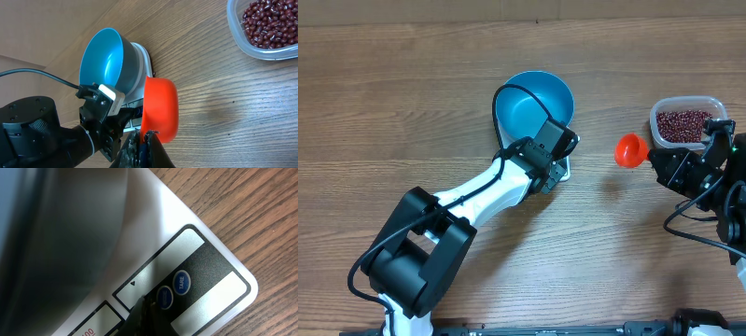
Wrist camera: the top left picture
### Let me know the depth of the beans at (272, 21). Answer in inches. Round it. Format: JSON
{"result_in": 8}

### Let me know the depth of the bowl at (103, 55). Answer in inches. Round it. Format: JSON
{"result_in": 16}

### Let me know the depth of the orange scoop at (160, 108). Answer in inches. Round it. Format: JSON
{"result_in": 5}

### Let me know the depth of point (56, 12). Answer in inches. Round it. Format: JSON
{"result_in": 22}

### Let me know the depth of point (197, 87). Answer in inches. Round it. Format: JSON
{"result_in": 11}

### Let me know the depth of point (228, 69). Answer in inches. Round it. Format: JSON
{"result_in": 10}

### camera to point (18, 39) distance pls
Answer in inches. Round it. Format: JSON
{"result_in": 26}

